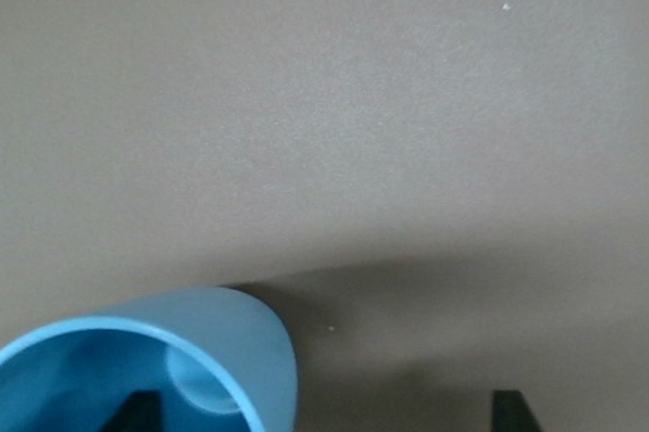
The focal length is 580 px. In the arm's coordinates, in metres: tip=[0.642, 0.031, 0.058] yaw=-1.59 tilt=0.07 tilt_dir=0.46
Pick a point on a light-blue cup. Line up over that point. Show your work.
Light-blue cup: pixel (208, 347)
Going straight down, the gripper lands at: (344, 335)
Error right in the image ≈ -0.029 m
Error up in the image ≈ 0.021 m, ignoring height (the point only appears below the landing spot because of the viewpoint)
Image right, in the arm's axes = (cos(yaw), sin(yaw)) = (cos(-1.59), sin(-1.59)) = (-0.019, -1.000)
Image up, in the arm's axes = (-sin(yaw), cos(yaw)) = (1.000, -0.019)
Move = error right × image right + error up × image up = -0.029 × (-0.019, -1.000) + 0.021 × (1.000, -0.019) = (0.022, 0.029) m
Goal = tip + move = (0.642, 0.031) + (0.022, 0.029) = (0.664, 0.060) m
Distance to move = √(0.022² + 0.029²) = 0.036 m
Lined up before moving (within 0.02 m)? 0.036 ≥ 0.02, so no
